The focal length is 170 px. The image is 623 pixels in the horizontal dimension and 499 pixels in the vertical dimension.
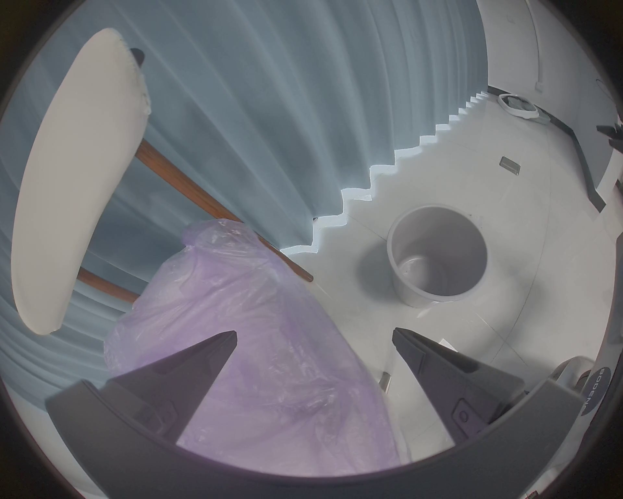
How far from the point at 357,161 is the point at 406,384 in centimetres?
90.2

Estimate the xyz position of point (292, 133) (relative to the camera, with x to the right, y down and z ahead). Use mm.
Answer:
(-61, -376, 473)

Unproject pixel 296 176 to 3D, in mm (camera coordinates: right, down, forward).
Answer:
(-60, -295, 639)

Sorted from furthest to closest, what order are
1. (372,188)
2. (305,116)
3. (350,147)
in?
(372,188)
(350,147)
(305,116)

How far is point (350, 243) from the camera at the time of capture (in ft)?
2.630

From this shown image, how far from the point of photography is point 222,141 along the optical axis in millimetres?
389

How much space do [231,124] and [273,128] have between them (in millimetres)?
131

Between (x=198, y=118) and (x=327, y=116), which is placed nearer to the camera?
(x=198, y=118)

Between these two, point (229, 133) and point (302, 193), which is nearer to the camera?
point (229, 133)

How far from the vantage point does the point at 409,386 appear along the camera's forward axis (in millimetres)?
406

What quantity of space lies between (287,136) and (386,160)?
0.604 m

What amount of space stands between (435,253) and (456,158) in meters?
0.717

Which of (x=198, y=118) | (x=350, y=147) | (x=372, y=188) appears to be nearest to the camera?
(x=198, y=118)

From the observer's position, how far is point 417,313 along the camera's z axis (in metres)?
0.518

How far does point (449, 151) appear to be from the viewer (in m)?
0.762

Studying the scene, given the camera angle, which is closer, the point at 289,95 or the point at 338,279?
the point at 289,95

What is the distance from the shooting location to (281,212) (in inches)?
26.45

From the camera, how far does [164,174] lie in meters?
0.197

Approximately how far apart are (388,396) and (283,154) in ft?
2.987

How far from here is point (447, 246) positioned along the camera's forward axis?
44.4 centimetres

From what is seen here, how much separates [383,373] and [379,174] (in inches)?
40.07

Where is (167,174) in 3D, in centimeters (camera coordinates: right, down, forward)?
(-22.8, -11.9, 20.1)

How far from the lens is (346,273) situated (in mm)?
736
